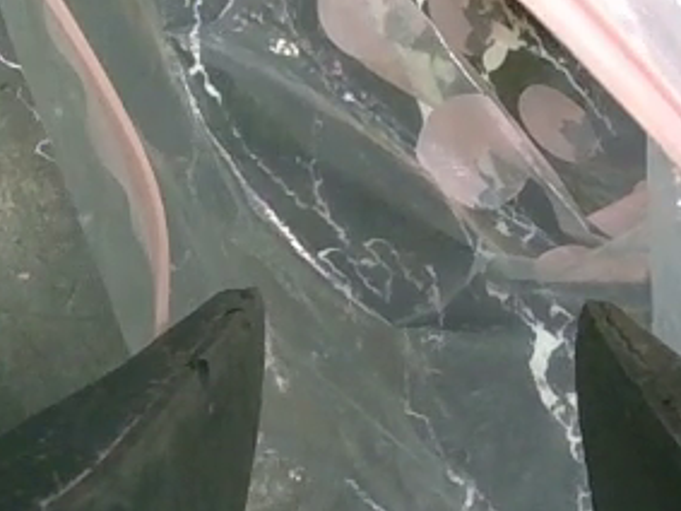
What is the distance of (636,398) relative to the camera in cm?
10.4

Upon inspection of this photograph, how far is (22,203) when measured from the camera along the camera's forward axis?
206 mm

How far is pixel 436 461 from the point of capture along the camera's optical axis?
24.9 cm

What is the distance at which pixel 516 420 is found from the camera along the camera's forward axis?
0.264 metres

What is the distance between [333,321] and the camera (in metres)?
0.239

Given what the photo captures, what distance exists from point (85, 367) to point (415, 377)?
0.259ft

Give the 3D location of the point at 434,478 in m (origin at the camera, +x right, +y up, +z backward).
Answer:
(0.023, -0.052, -0.247)

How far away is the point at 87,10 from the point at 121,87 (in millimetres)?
17

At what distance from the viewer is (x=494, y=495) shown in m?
0.256

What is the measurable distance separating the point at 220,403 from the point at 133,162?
11.0cm

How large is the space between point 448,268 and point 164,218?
7.2 cm

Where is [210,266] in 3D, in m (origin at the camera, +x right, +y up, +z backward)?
(-0.027, -0.002, -0.227)

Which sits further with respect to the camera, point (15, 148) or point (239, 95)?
point (239, 95)

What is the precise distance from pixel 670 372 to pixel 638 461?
0.013 metres

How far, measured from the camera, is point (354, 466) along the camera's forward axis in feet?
0.776

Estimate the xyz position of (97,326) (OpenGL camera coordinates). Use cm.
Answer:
(-4.7, -1.4, -21.1)

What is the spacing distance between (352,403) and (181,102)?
7.7cm

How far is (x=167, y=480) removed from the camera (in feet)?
0.323

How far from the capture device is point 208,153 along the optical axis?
0.230 meters

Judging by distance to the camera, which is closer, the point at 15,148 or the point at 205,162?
the point at 15,148
